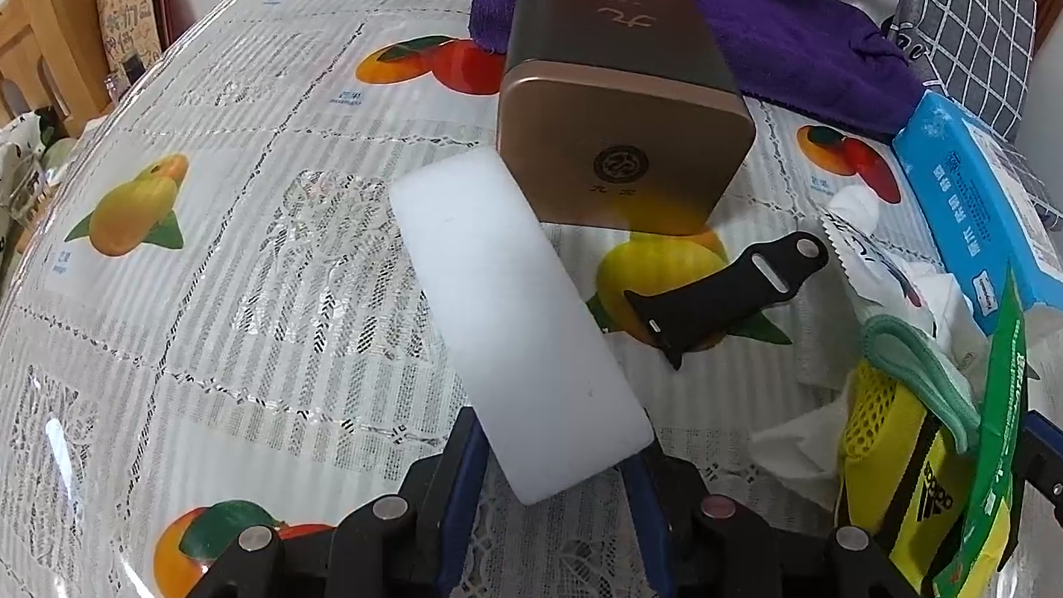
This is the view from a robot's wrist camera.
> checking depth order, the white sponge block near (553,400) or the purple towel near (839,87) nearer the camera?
the white sponge block
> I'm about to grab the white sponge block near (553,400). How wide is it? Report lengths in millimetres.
29 millimeters
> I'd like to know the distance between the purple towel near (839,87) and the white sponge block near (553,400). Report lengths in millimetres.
260 millimeters
